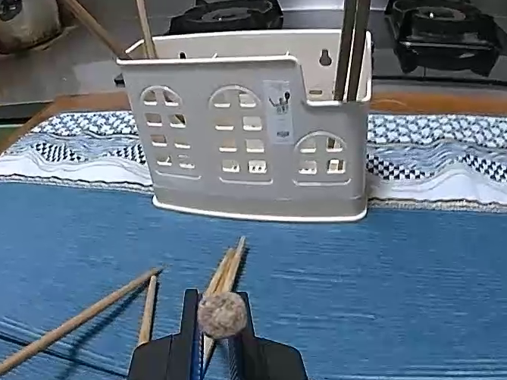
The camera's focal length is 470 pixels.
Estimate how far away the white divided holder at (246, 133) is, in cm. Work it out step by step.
Actual size ≈ 18.3 cm
Edges: (137, 125), (366, 125)
Size in pixels = 366 - 137 = 229 px
Distance = focal length * actual size / size in pixels = 470 * 18.3 / 229 = 37.6 cm
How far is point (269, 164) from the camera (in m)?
0.360
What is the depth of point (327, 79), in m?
0.361
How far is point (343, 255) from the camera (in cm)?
34.1
